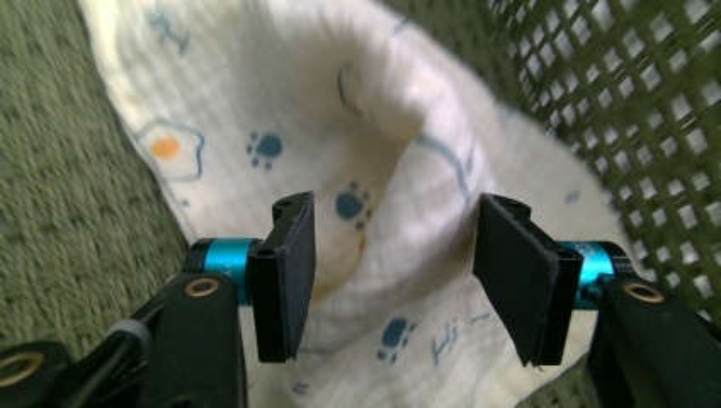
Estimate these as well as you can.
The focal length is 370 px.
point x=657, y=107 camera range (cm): 13
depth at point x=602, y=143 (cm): 15
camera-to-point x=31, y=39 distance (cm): 15
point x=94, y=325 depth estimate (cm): 13
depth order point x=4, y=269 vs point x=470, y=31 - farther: point x=470, y=31
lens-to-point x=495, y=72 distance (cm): 18
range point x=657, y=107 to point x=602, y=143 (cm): 3
